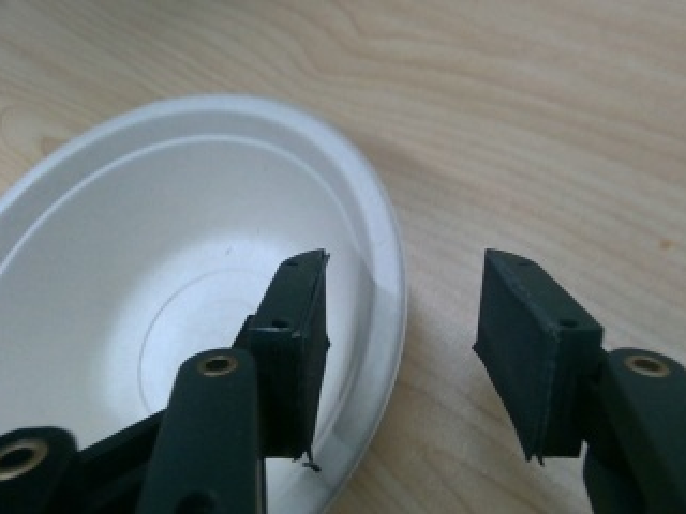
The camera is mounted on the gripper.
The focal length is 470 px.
Q1. From where this photo was taken, how far away is point <644, 73>?
A1. 0.159 metres.

Q2. does the camera sit more than 0.062 metres from point <513, 386>
A2. Yes.

Q3. Depth order question: does point <470, 125> come after point <314, 341> going away from the camera?
A3. Yes.

Q4. Depth-wise, how much farther is point <481, 386> than point <198, 371>?
A4. 0.062 metres.

Q5. Depth to point <427, 114>, please.
A5. 0.176 metres.

Q6. How far do you reckon point <198, 371> is from point <513, 386>?
A6. 0.055 metres.

